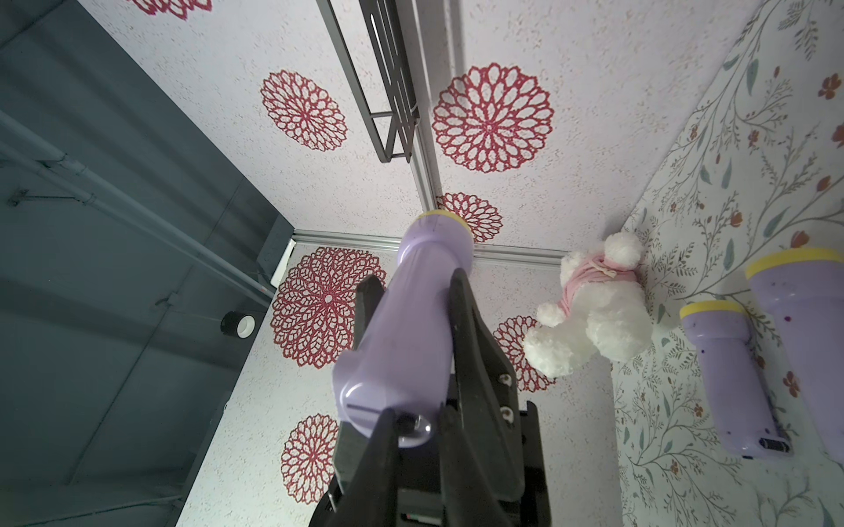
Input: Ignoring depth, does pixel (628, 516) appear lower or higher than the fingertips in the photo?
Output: Lower
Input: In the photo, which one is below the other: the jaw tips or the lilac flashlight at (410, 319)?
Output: The jaw tips
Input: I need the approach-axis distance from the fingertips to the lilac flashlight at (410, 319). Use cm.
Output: 2.6 cm
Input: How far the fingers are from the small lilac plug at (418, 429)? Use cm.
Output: 0.5 cm
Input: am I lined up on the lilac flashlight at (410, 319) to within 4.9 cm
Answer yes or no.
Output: Yes
